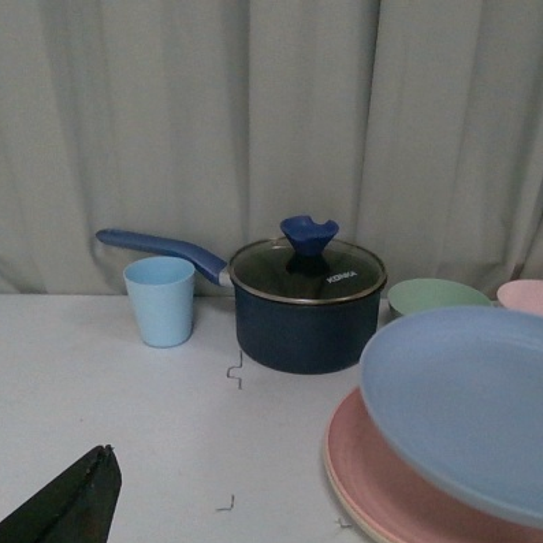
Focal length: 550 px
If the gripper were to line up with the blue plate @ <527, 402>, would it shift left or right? right
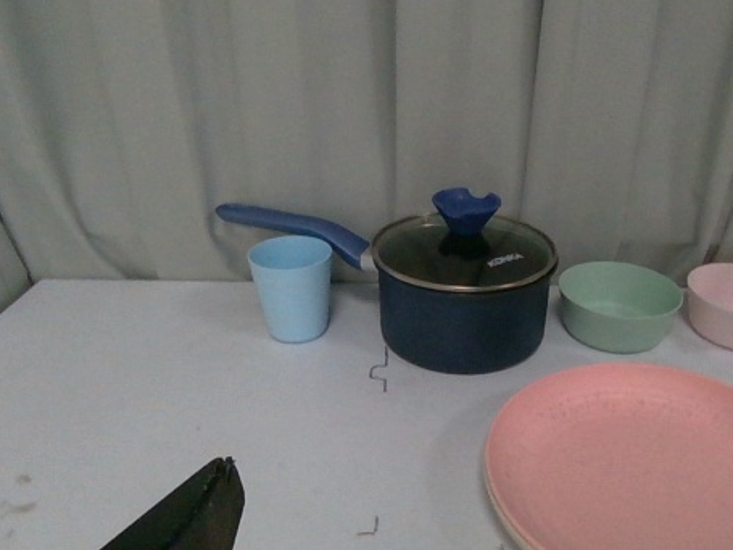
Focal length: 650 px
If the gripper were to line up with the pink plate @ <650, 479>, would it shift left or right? right
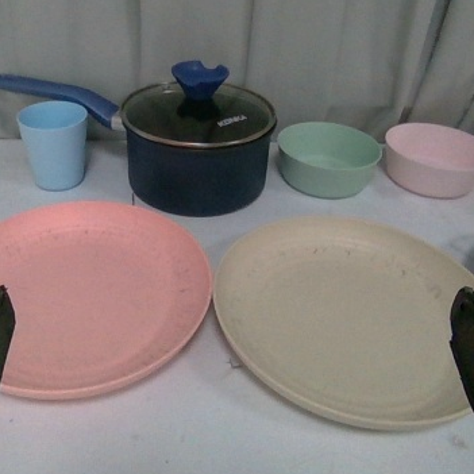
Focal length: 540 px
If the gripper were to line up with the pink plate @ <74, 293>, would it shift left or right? left
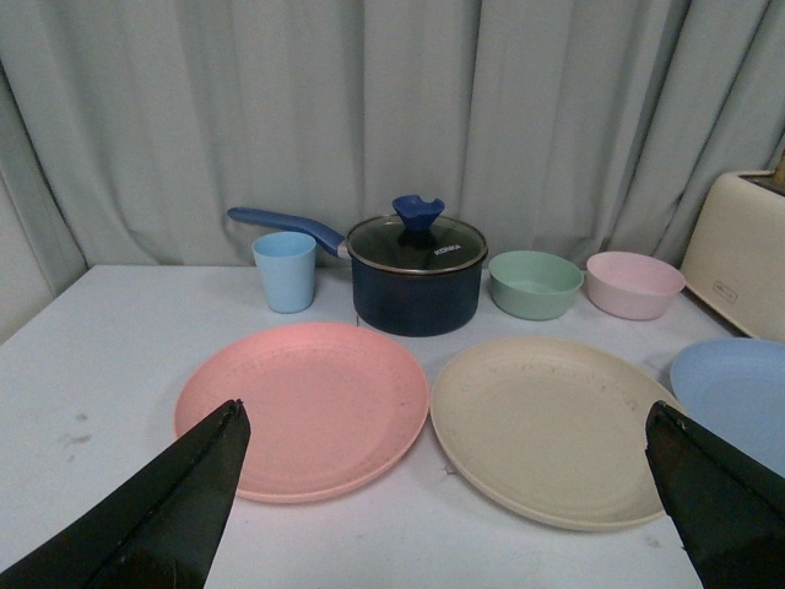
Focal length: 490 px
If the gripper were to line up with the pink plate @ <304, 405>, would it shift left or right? left
